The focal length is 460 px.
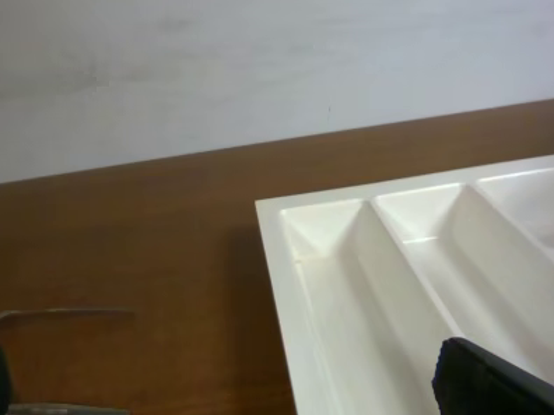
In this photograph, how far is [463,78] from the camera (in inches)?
24.13

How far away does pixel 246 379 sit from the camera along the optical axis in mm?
294

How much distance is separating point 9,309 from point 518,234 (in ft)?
1.31

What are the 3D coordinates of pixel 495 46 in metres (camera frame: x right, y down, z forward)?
(0.272, -0.202, 0.599)

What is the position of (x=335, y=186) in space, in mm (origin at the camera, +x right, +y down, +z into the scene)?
(61, -23, 497)

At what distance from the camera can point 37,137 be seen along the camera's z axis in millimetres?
566

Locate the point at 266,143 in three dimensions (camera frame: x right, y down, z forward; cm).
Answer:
(-1.6, -8.7, 61.5)

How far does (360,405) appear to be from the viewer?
276mm

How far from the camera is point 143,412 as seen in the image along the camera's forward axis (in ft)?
0.91

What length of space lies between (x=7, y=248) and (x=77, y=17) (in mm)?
278

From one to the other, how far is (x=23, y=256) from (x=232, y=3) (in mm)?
367

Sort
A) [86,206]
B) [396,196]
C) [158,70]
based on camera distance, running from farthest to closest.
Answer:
[158,70] > [86,206] > [396,196]

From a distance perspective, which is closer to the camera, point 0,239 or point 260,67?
point 0,239

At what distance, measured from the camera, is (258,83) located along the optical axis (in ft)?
1.89

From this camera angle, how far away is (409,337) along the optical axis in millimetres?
305

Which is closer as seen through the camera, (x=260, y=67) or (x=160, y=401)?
(x=160, y=401)

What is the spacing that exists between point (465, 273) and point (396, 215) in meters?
0.07

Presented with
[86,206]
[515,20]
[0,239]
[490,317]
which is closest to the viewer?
[490,317]

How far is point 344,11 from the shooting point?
0.55 m

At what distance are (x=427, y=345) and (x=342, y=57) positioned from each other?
0.40 metres

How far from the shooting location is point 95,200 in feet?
1.71

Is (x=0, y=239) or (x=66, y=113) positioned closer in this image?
(x=0, y=239)

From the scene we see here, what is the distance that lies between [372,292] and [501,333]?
8.7 cm
